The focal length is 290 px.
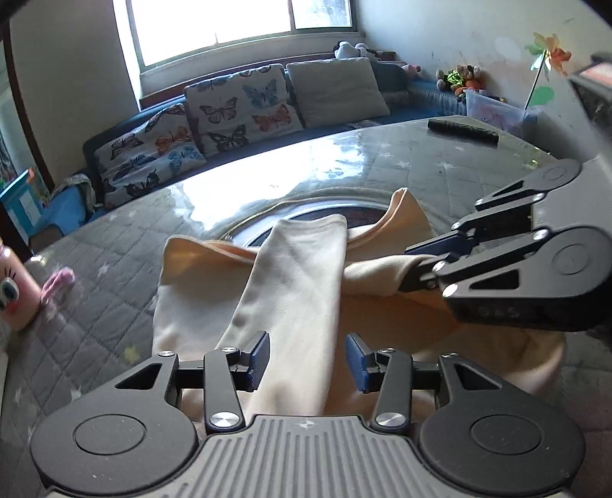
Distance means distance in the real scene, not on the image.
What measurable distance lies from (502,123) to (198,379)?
1744mm

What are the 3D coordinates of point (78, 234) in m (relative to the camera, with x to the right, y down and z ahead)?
(-0.430, -0.065, 0.399)

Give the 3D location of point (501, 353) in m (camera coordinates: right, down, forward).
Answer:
(0.142, 0.062, 0.168)

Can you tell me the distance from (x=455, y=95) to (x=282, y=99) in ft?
3.678

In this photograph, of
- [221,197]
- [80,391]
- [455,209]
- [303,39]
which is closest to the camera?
[80,391]

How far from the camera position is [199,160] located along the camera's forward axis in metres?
1.384

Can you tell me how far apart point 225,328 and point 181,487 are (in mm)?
193

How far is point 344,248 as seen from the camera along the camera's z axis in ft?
0.783

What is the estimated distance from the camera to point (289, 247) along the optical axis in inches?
10.42

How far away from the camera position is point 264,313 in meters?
0.219

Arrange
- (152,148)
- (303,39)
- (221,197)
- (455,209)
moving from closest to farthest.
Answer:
(455,209) → (221,197) → (152,148) → (303,39)

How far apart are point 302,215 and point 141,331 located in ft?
0.718

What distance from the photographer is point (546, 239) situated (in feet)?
0.318

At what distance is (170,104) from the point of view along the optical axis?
135.9 cm

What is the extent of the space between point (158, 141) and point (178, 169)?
260 mm

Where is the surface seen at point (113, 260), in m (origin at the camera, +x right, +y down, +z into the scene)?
(-0.263, -0.012, 0.319)

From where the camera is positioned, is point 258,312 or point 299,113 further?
point 299,113

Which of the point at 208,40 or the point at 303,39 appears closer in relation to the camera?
the point at 208,40

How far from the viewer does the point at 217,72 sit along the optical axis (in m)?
1.739

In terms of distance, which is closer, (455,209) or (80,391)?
(80,391)

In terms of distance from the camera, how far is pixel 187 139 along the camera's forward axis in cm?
141.2

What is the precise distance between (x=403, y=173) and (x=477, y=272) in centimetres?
30.4

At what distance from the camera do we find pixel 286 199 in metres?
0.363
